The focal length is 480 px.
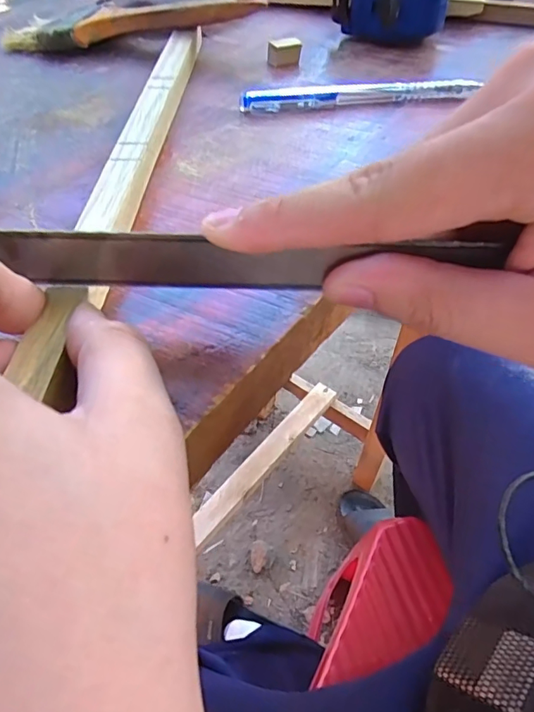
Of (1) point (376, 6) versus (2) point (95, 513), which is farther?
(1) point (376, 6)

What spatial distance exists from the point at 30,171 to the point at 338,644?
0.488m

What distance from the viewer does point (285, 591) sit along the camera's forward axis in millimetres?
931

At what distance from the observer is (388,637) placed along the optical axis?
0.483m

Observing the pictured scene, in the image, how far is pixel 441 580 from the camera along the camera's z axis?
0.518 m

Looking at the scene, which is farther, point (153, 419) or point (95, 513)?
point (153, 419)

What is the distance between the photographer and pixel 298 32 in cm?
34.4

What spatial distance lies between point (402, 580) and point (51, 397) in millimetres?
492

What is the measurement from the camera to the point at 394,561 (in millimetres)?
527

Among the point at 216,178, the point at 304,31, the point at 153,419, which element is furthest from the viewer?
the point at 304,31

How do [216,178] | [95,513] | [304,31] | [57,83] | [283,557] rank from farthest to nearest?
[283,557] → [304,31] → [57,83] → [216,178] → [95,513]

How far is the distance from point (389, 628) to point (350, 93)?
483mm

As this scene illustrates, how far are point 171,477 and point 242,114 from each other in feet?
0.756

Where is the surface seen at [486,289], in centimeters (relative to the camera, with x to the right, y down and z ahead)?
(5.9, -1.8, 13.0)

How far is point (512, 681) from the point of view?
300 mm

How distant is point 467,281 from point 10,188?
0.662 ft

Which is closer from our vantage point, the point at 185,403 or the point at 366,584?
the point at 185,403

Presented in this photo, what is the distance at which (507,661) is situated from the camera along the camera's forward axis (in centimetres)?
31.2

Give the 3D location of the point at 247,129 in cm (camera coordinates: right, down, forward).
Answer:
(-1.0, -12.0, 25.4)

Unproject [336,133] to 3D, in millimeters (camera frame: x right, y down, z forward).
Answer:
(36, -116, 250)

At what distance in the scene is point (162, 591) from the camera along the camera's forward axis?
80 mm

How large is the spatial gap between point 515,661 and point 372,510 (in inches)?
27.55

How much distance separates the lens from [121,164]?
0.671 feet
